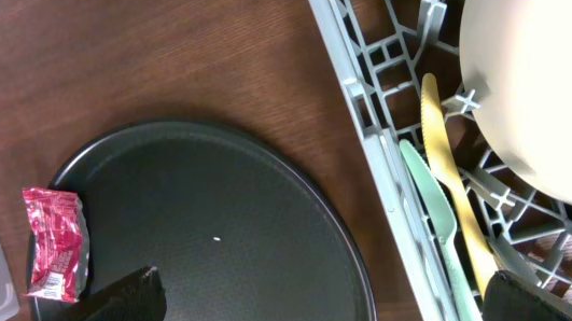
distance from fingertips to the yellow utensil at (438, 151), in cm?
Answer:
Close to 17.7 cm.
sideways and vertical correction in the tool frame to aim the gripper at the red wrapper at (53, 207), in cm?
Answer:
Move 27.0 cm left and 11.4 cm down.
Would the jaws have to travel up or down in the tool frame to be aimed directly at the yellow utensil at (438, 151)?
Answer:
Go down.
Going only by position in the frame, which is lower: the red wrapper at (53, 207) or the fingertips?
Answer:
In the frame, the fingertips appear lower than the red wrapper at (53, 207).
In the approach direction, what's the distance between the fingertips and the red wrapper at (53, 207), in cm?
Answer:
Roughly 21.8 cm.
